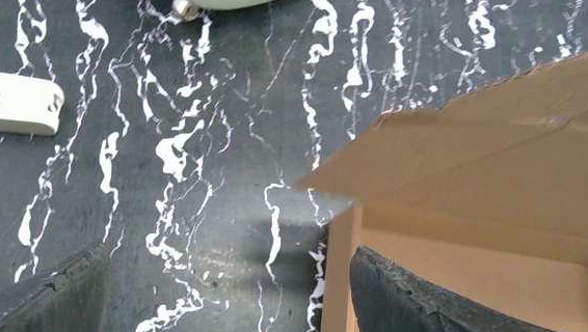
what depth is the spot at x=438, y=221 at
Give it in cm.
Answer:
34.4
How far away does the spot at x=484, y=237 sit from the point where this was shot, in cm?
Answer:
37.1
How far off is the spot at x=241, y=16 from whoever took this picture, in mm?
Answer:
435
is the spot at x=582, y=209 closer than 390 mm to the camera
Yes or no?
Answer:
yes
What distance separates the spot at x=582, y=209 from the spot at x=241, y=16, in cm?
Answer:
31.5
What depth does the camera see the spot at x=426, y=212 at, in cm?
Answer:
32.4
